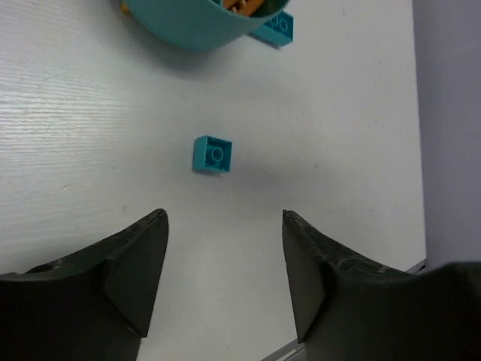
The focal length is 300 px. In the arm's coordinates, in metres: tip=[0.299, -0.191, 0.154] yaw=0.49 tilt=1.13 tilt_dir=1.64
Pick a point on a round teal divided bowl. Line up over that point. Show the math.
Round teal divided bowl: pixel (189, 24)
Going straight down, the gripper lands at: (125, 212)
Offset right in the picture ≈ 0.018 m
Offset up in the picture ≈ 0.144 m
Picture right, in the arm's axes = (cos(yaw), sin(yaw)) = (cos(0.49), sin(0.49)) = (0.882, 0.471)
Picture up, in the arm's axes = (-sin(yaw), cos(yaw)) = (-0.471, 0.882)
Move = offset right × picture right + offset up × picture up = 0.018 × (0.882, 0.471) + 0.144 × (-0.471, 0.882) = (-0.052, 0.135) m
Target = tip + move = (0.299, -0.191) + (-0.052, 0.135) = (0.247, -0.056) m
Length of the move = √((-0.052)² + 0.135²) = 0.145 m
Lined up already (within 0.02 m)? 0.145 ≥ 0.02, so no
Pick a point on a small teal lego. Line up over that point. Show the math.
Small teal lego: pixel (213, 152)
Going straight down, the gripper lands at: (125, 212)
Offset right in the picture ≈ 0.081 m
Offset up in the picture ≈ 0.061 m
Picture right, in the arm's axes = (cos(yaw), sin(yaw)) = (cos(0.49), sin(0.49)) = (0.882, 0.471)
Picture up, in the arm's axes = (-sin(yaw), cos(yaw)) = (-0.471, 0.882)
Move = offset right × picture right + offset up × picture up = 0.081 × (0.882, 0.471) + 0.061 × (-0.471, 0.882) = (0.043, 0.092) m
Target = tip + move = (0.299, -0.191) + (0.043, 0.092) = (0.342, -0.099) m
Length of the move = √(0.043² + 0.092²) = 0.102 m
Lined up already (within 0.02 m)? 0.102 ≥ 0.02, so no
